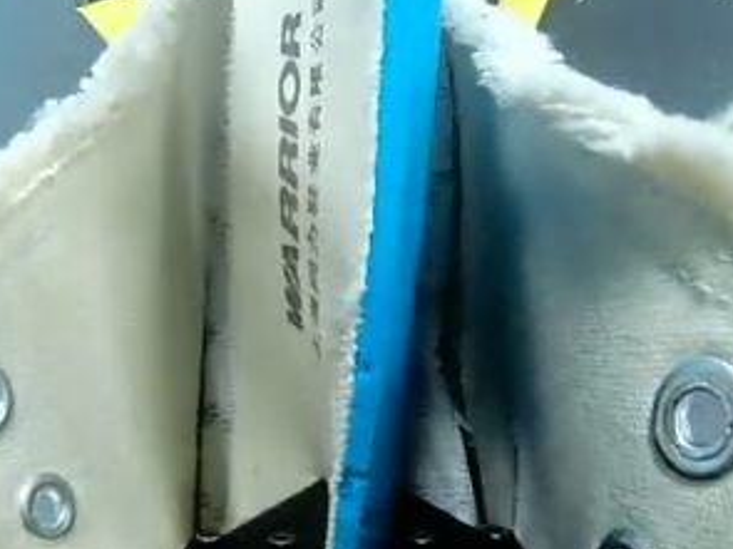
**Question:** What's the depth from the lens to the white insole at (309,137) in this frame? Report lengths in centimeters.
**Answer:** 8.0

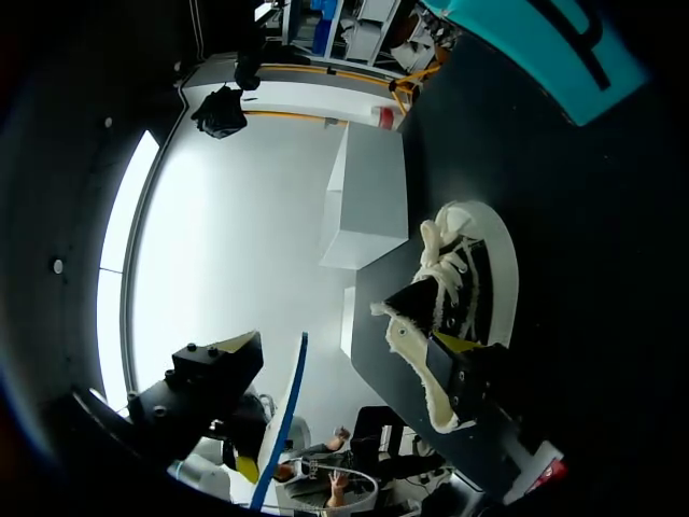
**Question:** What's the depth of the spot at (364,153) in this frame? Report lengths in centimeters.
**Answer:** 46.4

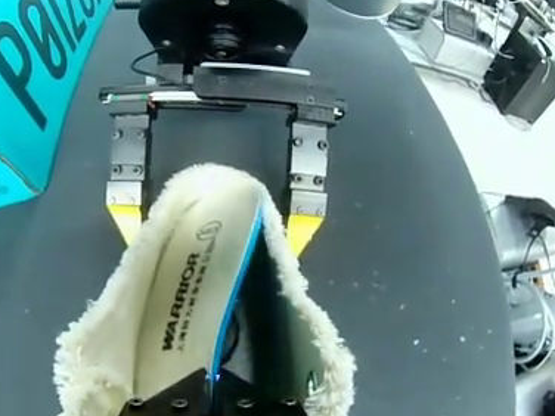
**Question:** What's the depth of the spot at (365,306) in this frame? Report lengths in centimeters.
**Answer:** 18.7

